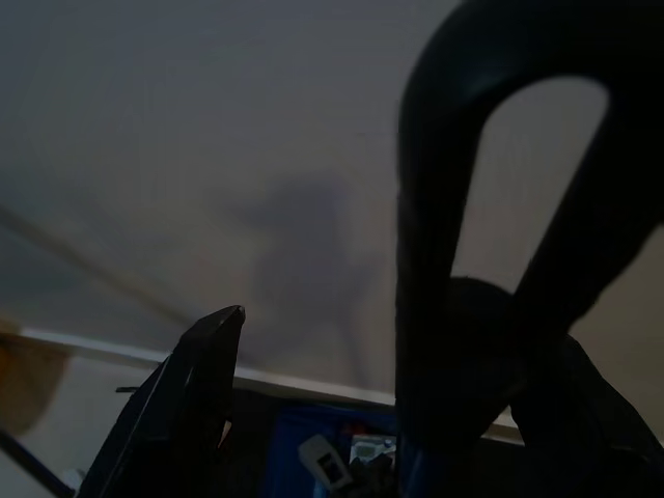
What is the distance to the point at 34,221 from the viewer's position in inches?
15.77

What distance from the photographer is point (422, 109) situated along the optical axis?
6.9 cm

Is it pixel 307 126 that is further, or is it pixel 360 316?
pixel 360 316

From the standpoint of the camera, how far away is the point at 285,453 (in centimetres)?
69.1

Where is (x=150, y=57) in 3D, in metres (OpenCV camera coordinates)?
(-0.088, -0.090, 0.208)

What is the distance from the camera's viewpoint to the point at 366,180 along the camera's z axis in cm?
24.5

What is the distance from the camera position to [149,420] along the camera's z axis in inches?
2.87

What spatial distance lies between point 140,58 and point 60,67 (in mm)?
55

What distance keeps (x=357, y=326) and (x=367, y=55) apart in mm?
300

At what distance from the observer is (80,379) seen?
86.3cm

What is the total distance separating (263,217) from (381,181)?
99 mm

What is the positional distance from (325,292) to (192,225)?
0.128 meters

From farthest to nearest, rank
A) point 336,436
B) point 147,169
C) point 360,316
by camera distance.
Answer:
point 336,436
point 360,316
point 147,169

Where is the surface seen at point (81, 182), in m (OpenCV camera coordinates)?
(-0.189, -0.045, 0.321)

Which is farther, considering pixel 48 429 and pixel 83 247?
pixel 48 429

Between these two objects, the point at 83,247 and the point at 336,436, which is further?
the point at 336,436

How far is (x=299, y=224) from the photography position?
0.985ft

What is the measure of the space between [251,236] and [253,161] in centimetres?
8.7

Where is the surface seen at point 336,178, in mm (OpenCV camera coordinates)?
(4, -37, 250)

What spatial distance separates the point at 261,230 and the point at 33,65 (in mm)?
166

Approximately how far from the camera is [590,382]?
7.7cm

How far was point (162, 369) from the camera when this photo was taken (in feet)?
0.280

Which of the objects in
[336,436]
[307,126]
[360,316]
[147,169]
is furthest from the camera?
[336,436]
